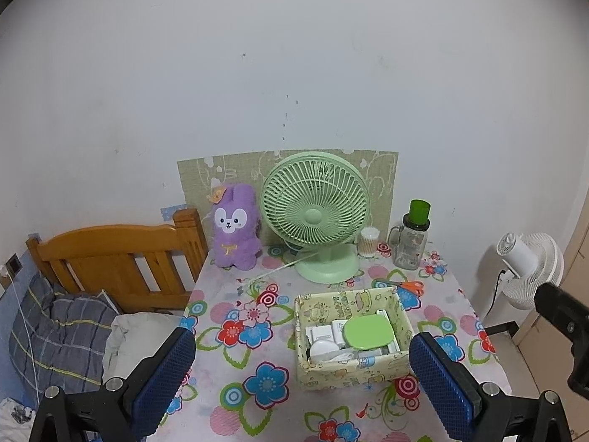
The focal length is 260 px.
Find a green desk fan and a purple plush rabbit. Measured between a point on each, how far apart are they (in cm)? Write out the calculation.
Green desk fan: pixel (314, 198), depth ≈ 45.3 cm
Purple plush rabbit: pixel (235, 215), depth ≈ 63.2 cm
Gap in the image plane ≈ 18.9 cm
Depth gap = 63.2 − 45.3 = 17.9 cm
Distance = √(gap in the image plane² + depth gap²) = √(18.9² + 17.9²) = 26.0 cm
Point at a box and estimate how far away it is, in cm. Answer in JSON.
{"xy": [324, 308], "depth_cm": 48.7}
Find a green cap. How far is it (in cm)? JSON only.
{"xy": [419, 207], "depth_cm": 56.4}
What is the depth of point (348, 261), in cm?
66.9
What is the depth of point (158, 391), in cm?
7.4
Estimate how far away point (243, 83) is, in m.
0.498
